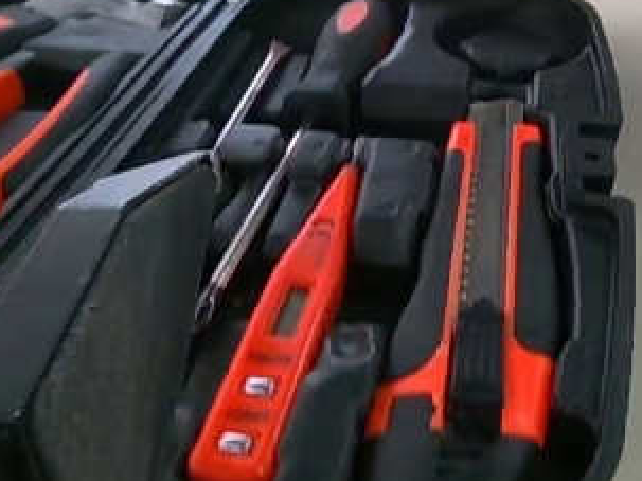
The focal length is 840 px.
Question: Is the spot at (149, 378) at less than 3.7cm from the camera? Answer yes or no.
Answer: No

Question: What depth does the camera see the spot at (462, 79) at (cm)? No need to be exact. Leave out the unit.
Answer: 27

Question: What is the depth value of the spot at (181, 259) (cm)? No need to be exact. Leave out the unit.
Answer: 9

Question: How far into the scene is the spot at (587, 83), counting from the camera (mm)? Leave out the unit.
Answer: 264

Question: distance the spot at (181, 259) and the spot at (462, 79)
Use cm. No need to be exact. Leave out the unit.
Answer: 20

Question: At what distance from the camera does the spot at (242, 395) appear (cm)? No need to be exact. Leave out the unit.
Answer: 19

